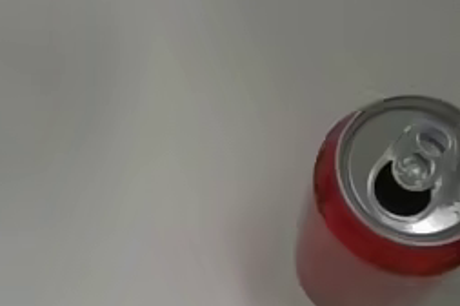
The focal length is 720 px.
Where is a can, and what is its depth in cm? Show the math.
Location: (388, 203)
Edges: (329, 132), (443, 273)
Span in the image = sqrt((443 - 329)^2 + (273 - 132)^2) = 181 px
Real span ≈ 6.1 cm
Depth = focal length * real span / span in the image = 720 * 6.1 / 181 = 24.3 cm
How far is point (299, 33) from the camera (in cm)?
41.2
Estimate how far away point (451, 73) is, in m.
0.40
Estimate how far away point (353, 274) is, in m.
0.26
